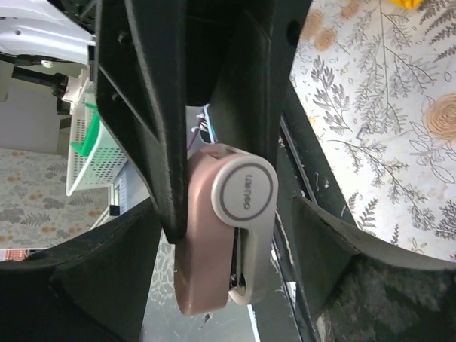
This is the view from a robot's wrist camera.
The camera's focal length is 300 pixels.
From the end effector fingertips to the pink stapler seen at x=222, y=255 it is 5 cm.
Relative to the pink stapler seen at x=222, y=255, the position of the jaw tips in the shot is higher.
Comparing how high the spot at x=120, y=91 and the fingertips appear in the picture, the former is higher.
